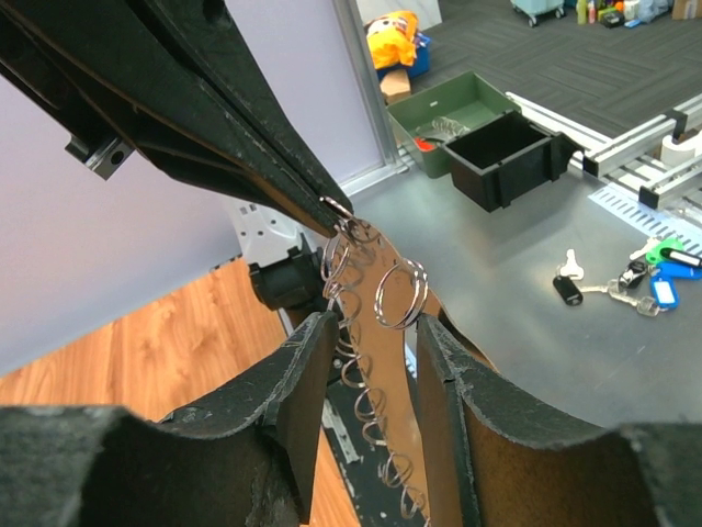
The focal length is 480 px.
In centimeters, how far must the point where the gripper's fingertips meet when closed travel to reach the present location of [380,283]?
2.1

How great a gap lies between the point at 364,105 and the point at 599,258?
460 mm

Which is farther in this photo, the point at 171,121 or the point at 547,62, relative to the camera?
the point at 547,62

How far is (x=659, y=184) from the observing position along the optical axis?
0.602m

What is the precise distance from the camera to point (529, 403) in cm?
8.2

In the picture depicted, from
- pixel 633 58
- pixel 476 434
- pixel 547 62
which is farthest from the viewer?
pixel 547 62

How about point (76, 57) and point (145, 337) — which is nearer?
point (76, 57)

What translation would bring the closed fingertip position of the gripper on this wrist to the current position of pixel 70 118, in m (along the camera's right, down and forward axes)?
(-0.101, -0.068, 0.015)

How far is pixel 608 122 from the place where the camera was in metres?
2.185

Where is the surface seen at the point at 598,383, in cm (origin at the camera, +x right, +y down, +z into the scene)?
(25.2, 12.2, 46.7)

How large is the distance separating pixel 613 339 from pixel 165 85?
508 millimetres

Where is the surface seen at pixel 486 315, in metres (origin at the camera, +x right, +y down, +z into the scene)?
(0.166, 0.064, 0.572)

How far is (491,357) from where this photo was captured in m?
0.528

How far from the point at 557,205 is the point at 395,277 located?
1.928ft

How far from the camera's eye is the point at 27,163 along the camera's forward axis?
0.699 m

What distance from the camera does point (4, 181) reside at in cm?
70.2

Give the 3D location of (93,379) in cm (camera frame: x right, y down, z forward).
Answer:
(-37.9, 17.1, 71.4)

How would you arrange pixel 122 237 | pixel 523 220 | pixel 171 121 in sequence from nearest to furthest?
pixel 171 121
pixel 523 220
pixel 122 237

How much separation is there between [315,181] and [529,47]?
3.381 meters

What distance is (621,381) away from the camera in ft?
1.511

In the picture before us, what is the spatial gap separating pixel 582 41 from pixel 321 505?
10.665 feet

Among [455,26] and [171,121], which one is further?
[455,26]

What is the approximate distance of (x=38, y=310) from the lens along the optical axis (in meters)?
0.823

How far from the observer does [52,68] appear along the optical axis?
5.54 inches

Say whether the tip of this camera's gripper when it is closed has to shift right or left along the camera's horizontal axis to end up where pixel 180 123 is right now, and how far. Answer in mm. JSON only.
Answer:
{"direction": "left", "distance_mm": 57}

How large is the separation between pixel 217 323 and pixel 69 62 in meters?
0.613

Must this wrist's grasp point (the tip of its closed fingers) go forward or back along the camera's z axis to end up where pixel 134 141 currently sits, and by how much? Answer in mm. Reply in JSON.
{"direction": "forward", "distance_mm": 22}
